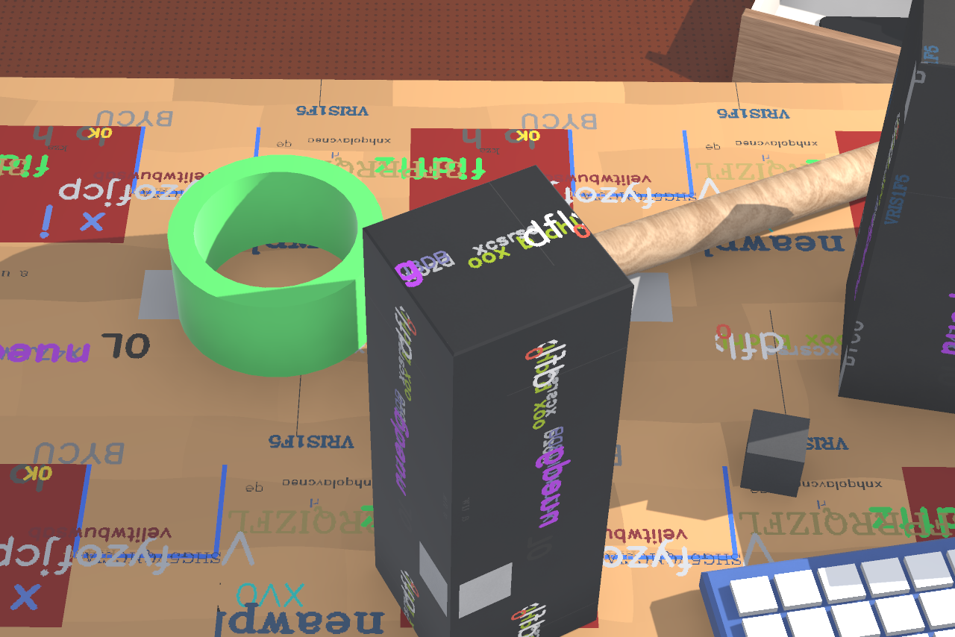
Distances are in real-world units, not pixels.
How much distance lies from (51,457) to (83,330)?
7.6cm

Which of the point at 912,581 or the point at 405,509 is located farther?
the point at 912,581

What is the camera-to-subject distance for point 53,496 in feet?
2.768

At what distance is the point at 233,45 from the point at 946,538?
1332 millimetres

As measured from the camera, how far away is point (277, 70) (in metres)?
1.986

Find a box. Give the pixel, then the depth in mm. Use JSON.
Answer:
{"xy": [493, 408], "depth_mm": 661}

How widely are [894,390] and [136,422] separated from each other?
34.7 centimetres

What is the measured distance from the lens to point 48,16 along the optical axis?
203.9cm

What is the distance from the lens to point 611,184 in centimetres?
98.3

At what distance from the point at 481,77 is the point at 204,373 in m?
1.133

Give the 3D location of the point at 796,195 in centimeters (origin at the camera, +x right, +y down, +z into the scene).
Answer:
(15.8, -6.1, 94.8)

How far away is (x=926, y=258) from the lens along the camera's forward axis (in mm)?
815

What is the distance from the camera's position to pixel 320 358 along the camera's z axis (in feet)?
2.917

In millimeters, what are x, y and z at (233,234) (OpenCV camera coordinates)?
(-119, -41, 934)

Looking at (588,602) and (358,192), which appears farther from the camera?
(358,192)

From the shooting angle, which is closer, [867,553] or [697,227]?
[867,553]

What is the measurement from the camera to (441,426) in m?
0.667

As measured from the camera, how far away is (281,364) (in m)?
0.885
